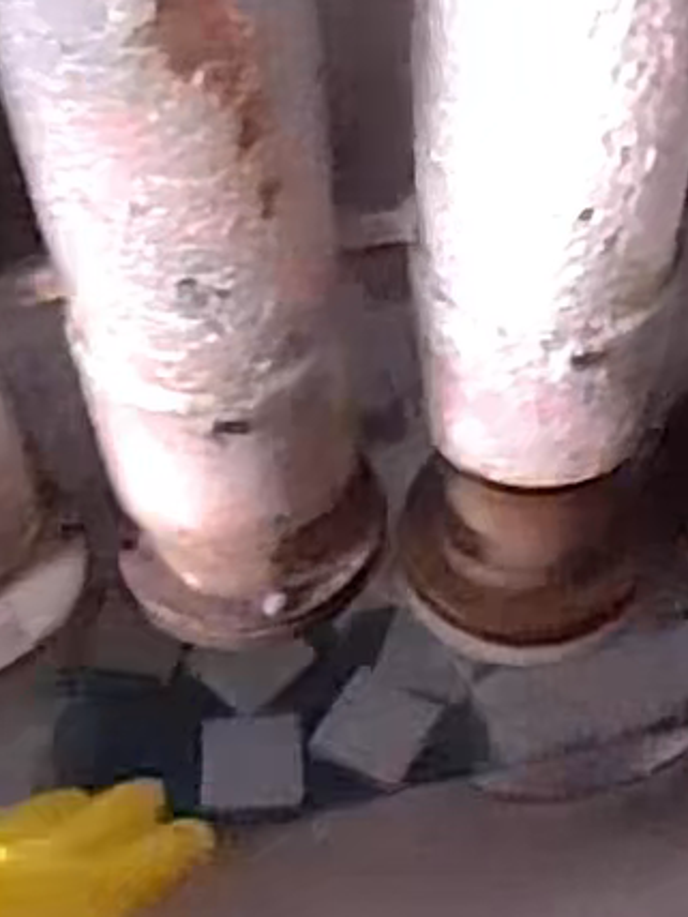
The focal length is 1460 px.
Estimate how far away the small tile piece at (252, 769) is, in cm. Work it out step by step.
Opposite edges: (200, 768), (304, 768)
True size ~ 5.0 cm
Size in pixels = 304 - 200 = 104 px
Distance = focal length * true size / size in pixels = 1460 * 5.0 / 104 = 70.2 cm
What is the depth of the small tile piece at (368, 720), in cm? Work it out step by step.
Opposite edges: (331, 706), (422, 752)
True size ~ 5.0 cm
Size in pixels = sqrt((422 - 331)**2 + (752 - 706)**2) = 102 px
Distance = focal length * true size / size in pixels = 1460 * 5.0 / 102 = 71.6 cm
